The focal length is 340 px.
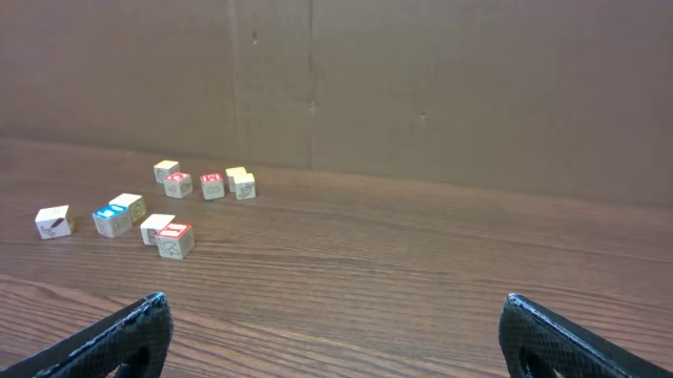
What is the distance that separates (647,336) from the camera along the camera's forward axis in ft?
1.04

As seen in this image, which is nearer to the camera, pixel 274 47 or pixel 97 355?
pixel 97 355

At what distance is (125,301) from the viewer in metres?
0.34

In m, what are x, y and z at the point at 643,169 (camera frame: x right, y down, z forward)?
(0.491, -0.029, 0.536)

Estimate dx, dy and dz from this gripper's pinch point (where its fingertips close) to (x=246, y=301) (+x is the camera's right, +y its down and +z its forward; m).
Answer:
(-0.088, 0.081, 0.250)

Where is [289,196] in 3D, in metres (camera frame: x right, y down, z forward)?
(-0.071, 0.015, 0.553)

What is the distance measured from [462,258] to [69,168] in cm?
69.6

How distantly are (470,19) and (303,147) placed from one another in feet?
1.13

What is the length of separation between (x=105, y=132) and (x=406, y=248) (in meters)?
0.70

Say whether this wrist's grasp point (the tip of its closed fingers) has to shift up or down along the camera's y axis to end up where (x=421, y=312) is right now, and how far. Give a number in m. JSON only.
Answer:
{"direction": "down", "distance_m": 0.089}

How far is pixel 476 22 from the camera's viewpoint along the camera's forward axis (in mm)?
504

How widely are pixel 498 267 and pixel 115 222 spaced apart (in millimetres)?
479

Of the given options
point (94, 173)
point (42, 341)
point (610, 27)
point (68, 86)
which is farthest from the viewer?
point (68, 86)

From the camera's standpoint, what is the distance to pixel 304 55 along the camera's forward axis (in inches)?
22.64

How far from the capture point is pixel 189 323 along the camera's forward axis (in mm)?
317

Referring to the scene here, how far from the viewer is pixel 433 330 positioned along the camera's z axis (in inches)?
12.52

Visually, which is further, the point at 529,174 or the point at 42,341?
the point at 529,174

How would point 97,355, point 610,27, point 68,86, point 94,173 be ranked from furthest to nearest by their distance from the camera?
point 68,86
point 94,173
point 610,27
point 97,355

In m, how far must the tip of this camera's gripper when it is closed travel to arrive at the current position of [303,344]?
0.23

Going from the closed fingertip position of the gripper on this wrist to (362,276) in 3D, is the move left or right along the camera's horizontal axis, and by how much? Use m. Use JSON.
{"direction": "right", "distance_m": 0.033}

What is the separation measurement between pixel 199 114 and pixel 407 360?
0.58 meters

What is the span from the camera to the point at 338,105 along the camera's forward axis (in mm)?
599

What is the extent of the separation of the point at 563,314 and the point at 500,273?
0.07m

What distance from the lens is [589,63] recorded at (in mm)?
494

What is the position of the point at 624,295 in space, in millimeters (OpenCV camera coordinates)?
(315, 117, 366)

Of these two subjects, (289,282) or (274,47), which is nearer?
(289,282)

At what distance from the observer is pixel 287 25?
0.56 meters
